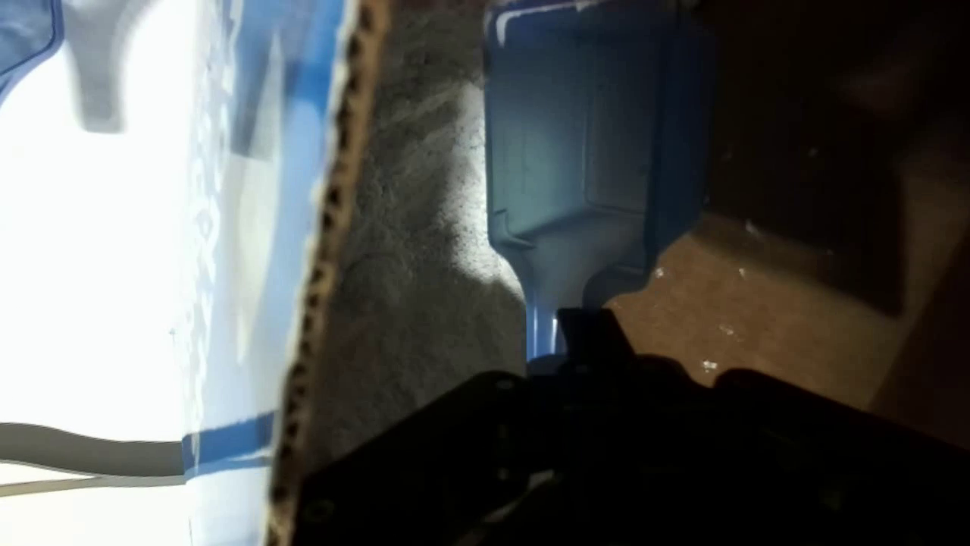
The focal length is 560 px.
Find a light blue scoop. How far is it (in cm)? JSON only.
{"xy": [561, 174], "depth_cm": 16.1}
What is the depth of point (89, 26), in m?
0.225
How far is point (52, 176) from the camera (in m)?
0.241
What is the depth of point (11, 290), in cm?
25.2
